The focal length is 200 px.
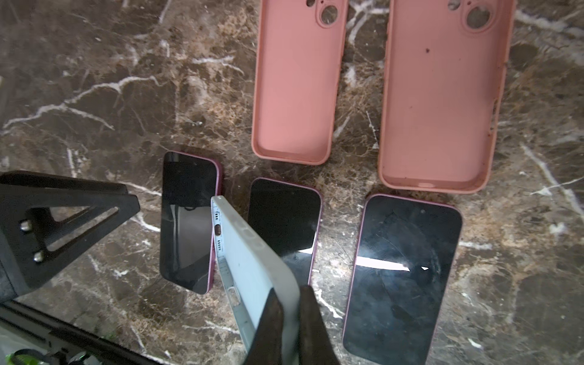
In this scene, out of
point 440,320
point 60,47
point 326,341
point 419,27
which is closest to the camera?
point 326,341

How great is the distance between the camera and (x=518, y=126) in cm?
14.5

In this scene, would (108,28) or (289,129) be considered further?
(108,28)

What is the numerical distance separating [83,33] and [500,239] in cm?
47.0

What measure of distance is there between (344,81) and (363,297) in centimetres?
17.8

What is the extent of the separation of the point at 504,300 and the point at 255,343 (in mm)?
207

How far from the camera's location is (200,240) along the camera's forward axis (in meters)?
0.229

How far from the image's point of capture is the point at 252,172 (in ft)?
0.678

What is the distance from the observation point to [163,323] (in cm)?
26.4

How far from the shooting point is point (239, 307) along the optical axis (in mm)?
162

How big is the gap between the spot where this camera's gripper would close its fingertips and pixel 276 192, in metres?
0.107

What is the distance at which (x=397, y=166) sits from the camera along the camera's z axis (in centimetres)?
16.8

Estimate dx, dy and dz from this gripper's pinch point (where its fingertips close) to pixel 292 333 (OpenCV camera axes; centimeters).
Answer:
(0.1, -0.4, -2.9)

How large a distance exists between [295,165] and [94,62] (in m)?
0.275

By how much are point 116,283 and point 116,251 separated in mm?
46

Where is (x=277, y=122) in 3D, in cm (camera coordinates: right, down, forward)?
(-1.4, -5.1, 19.0)

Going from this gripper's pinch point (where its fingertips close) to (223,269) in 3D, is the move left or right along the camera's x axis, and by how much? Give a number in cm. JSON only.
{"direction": "left", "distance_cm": 6.5}

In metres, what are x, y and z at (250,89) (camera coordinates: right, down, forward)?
(-0.041, -0.082, 0.197)

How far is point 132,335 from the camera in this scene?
283 millimetres

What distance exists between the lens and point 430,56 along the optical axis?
153 millimetres

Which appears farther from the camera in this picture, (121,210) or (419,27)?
(121,210)

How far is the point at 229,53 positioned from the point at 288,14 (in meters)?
0.064

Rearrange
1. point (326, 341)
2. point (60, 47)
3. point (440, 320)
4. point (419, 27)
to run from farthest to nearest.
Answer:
point (60, 47) → point (440, 320) → point (419, 27) → point (326, 341)

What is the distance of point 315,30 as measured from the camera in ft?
0.566

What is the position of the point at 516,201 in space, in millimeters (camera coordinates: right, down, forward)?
(166, 14, 151)

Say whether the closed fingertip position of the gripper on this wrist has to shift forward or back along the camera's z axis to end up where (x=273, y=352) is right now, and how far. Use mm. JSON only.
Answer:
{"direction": "back", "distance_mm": 35}
